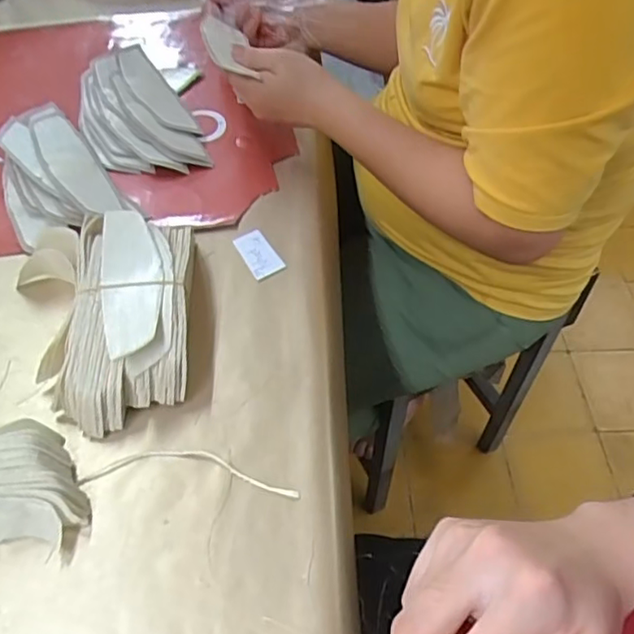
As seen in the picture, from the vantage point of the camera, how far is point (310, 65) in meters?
0.553

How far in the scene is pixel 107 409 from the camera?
0.423 metres

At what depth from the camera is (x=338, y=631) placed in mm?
364

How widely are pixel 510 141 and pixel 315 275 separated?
0.189m

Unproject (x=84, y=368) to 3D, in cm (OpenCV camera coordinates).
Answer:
(-15.9, 3.5, 42.3)

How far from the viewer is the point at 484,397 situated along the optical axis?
3.645ft

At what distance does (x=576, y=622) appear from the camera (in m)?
0.240

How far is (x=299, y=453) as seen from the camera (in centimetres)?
42.6

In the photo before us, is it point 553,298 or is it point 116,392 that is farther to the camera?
point 553,298

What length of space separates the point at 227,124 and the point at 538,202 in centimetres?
34.5

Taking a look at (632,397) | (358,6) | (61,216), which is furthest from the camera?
(632,397)

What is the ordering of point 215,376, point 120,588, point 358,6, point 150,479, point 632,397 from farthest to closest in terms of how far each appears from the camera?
point 632,397
point 358,6
point 215,376
point 150,479
point 120,588

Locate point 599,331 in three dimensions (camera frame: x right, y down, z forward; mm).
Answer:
(633, 32, 1385)

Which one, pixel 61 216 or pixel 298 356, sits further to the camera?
pixel 61 216

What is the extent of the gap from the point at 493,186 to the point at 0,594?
440 millimetres

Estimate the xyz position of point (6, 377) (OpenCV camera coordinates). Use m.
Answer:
(-0.231, 0.045, 0.460)

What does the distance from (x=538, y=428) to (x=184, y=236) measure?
0.954 metres

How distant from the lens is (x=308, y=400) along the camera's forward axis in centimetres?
45.0

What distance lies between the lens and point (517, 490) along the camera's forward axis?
1.152m

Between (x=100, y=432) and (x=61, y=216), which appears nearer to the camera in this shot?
(x=100, y=432)

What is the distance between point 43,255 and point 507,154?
1.216 feet

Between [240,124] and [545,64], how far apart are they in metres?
0.333

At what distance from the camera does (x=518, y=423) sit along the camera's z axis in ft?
4.060
